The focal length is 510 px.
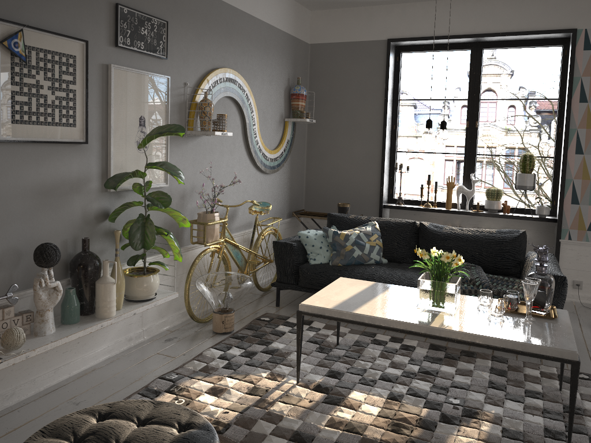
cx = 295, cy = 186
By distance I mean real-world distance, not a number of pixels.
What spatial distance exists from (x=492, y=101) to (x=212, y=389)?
34.5 m

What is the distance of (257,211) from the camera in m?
4.71

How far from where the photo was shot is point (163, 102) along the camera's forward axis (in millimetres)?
3671

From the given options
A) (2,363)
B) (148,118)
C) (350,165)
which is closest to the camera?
(2,363)

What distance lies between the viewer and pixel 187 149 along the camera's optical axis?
158 inches

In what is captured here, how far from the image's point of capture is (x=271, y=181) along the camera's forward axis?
5.35m

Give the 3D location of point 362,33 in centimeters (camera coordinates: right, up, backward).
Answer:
(75, 172, -574)

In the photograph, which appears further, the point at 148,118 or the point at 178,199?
the point at 178,199

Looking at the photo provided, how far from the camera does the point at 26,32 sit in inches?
104

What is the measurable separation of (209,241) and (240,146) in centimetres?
113

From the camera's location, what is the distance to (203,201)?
13.0ft

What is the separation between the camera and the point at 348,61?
583 centimetres

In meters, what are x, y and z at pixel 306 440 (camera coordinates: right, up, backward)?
(0.05, -1.21, -2.44)

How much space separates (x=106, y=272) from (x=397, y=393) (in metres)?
1.82

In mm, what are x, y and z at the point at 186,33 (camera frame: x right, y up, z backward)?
(-833, 1170, -3891)

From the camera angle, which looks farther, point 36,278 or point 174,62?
point 174,62

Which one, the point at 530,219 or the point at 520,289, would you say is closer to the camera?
the point at 520,289

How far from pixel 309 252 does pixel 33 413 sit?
2445mm

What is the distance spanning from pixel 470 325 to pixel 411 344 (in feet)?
3.50

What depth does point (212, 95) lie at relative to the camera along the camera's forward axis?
3.84 meters

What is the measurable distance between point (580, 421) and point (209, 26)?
12.1 ft

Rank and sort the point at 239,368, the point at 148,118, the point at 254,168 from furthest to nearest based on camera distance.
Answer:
the point at 254,168 → the point at 148,118 → the point at 239,368

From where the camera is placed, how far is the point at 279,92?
539cm
